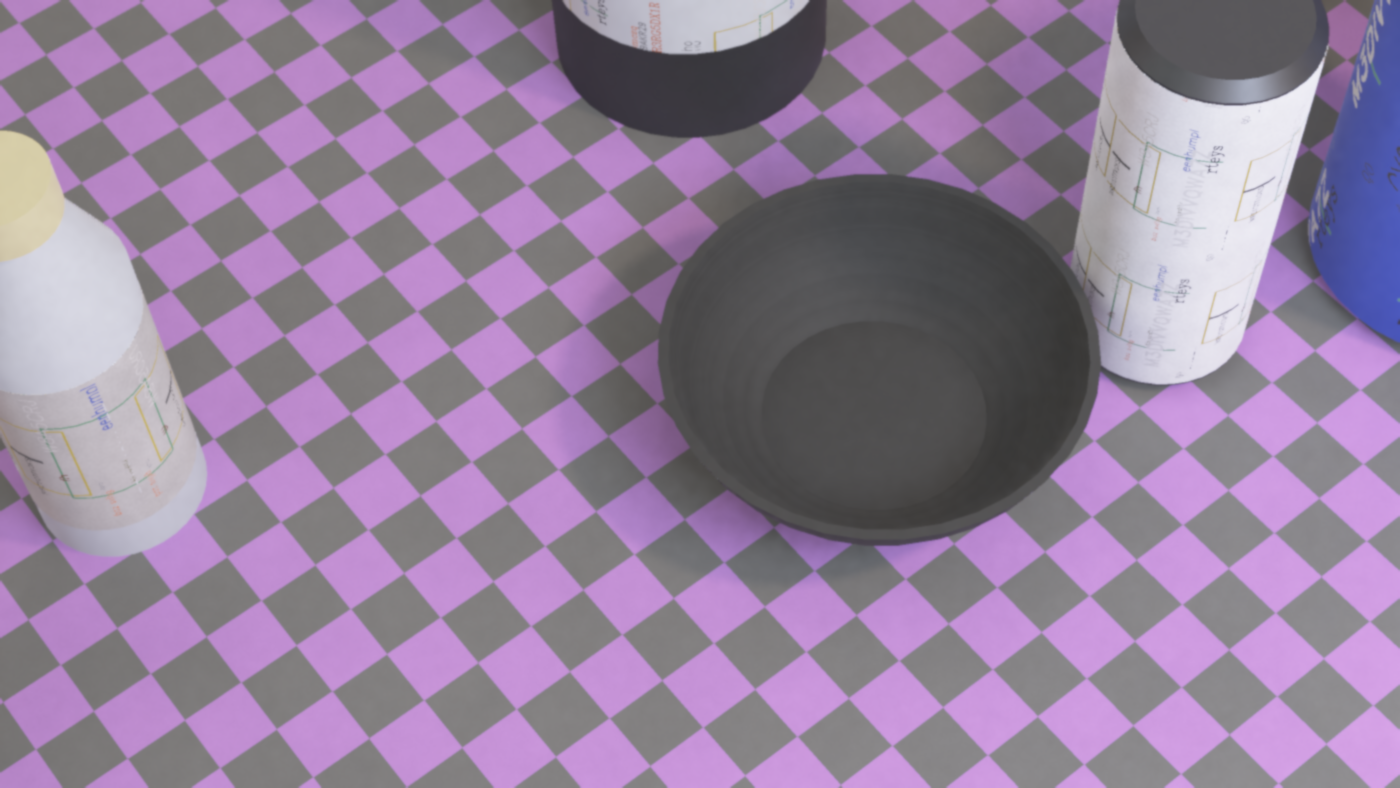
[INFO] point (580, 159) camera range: 74.4 cm.
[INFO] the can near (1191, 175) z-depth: 60.7 cm.
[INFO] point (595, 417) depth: 69.1 cm.
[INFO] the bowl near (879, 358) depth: 69.5 cm.
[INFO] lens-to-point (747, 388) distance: 68.6 cm.
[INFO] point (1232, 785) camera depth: 62.3 cm.
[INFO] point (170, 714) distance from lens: 64.2 cm.
